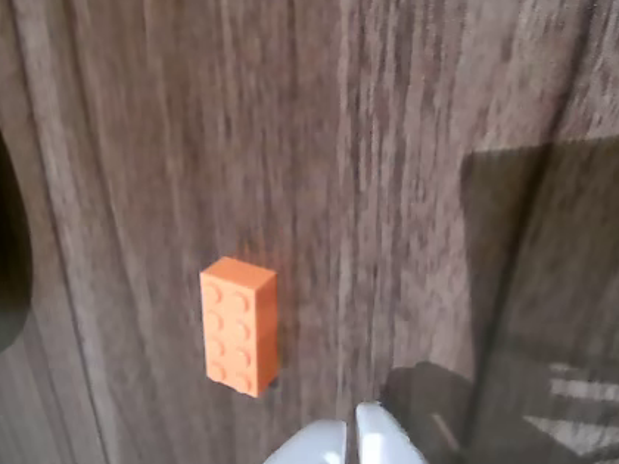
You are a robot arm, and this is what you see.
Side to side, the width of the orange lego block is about 1.9cm.
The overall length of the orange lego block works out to 3.4cm.
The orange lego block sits 12.4cm from the camera.
